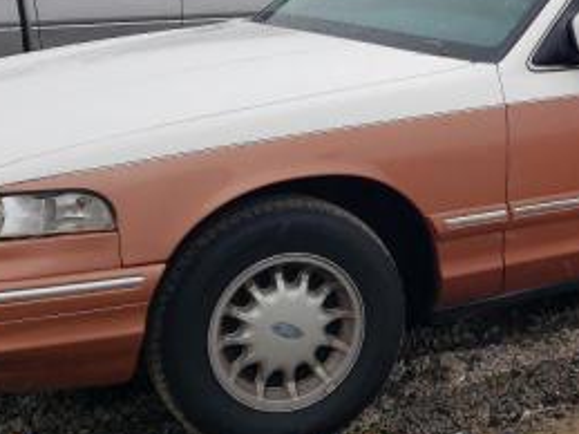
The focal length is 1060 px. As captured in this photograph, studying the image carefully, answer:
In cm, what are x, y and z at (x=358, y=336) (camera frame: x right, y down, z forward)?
(20, 34, 306)

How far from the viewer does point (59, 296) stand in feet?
8.80

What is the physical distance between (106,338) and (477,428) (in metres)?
1.14

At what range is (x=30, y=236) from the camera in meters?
2.67

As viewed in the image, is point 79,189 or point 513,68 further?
point 513,68

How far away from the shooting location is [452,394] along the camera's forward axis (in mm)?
3348

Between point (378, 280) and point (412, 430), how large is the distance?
0.48 meters

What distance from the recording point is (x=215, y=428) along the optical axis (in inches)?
116

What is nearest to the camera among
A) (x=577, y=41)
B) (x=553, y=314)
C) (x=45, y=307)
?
(x=45, y=307)

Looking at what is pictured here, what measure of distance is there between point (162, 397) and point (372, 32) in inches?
56.1

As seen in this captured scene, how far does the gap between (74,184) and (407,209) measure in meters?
0.98

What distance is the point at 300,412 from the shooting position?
3.04 metres

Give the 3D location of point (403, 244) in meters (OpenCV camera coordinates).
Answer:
(0.35, 0.09, 3.25)

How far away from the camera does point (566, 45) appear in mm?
3234

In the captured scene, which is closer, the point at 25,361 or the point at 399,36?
the point at 25,361

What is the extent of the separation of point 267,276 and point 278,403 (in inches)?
14.5

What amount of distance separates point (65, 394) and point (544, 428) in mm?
1461

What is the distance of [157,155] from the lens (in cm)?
275

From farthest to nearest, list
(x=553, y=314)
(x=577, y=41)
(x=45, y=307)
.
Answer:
(x=553, y=314)
(x=577, y=41)
(x=45, y=307)

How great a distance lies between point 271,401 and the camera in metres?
3.02

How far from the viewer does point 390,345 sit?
3099 millimetres

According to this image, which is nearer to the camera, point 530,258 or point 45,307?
point 45,307

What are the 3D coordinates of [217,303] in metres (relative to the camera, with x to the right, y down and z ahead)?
(-0.18, 0.22, 2.85)
